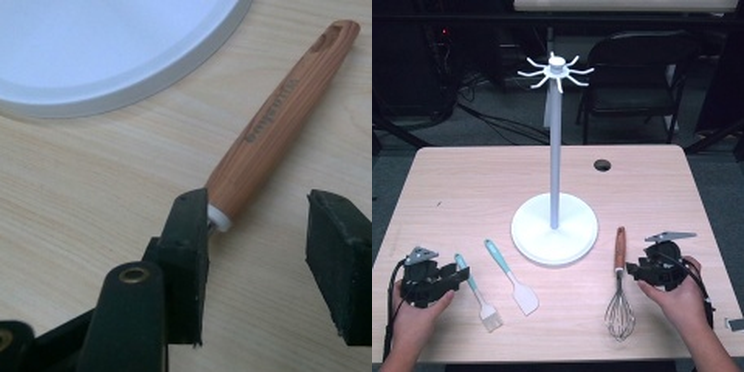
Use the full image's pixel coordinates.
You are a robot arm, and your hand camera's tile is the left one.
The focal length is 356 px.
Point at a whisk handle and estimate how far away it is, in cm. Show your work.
Position in the image: (283, 111)
Edge pixels: (265, 101), (301, 127)
Size in the image = √((301 - 265)² + (127 - 101)²) = 44 px
Actual size ≈ 1.9 cm
Distance = focal length · actual size / size in the image = 356 · 1.9 / 44 = 15.4 cm
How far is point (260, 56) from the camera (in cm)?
18.9
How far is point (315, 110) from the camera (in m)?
0.172
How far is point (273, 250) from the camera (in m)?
0.151
